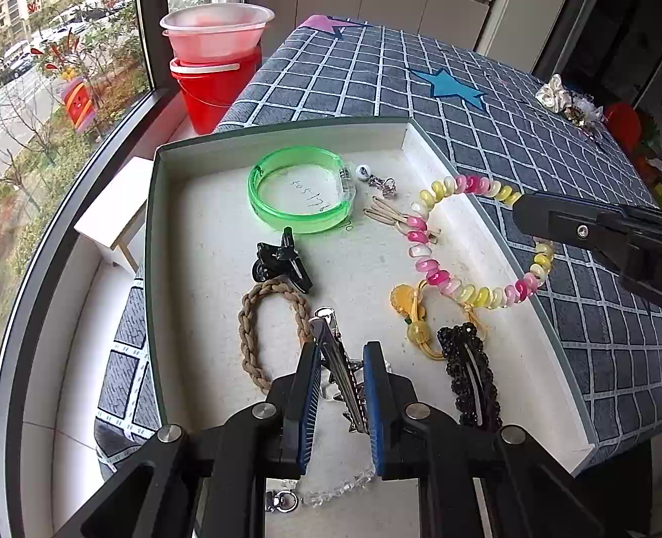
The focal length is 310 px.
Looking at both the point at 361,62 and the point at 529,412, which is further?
the point at 361,62

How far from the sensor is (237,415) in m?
0.076

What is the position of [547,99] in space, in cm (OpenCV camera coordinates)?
(41.0, -32.9, 42.2)

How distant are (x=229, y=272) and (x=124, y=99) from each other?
42.97 inches

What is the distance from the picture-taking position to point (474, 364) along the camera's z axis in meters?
0.158

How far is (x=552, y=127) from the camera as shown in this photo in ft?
1.244

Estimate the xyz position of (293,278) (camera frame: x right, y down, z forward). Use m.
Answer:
(-0.021, 0.005, 0.171)

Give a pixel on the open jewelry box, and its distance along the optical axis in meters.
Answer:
[150, 248], 0.151 meters

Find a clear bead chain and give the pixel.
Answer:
[334, 486]

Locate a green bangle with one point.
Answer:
(299,195)

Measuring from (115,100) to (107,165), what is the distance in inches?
10.37

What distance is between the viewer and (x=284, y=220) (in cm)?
19.0

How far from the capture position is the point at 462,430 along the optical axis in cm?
7.1

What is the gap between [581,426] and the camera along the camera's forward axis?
0.123 m

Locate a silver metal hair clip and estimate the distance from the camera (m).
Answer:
[340,365], 0.128 m

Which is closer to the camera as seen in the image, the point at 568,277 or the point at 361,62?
the point at 568,277

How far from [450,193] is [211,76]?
102.5 cm

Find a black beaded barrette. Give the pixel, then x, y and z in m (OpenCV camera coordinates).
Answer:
(469, 371), at (0.078, 0.057, 0.155)

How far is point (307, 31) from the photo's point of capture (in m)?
0.425

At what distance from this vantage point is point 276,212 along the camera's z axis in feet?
0.621

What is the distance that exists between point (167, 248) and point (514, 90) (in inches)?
23.71

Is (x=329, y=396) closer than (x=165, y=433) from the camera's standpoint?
No

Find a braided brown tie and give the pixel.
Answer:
[258,330]
